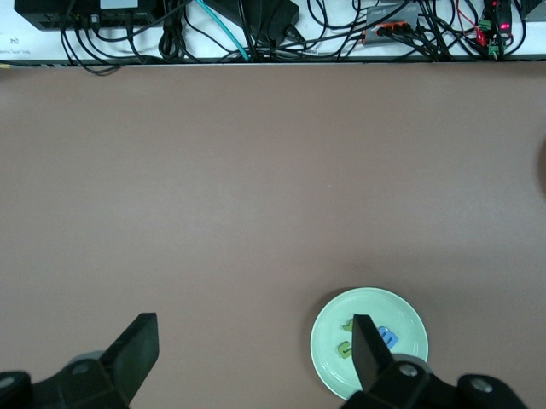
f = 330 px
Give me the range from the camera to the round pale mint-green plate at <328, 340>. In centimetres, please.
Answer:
59.0 centimetres
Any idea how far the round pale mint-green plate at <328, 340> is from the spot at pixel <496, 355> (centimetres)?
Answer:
29.9 centimetres
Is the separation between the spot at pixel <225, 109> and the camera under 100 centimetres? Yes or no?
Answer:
yes
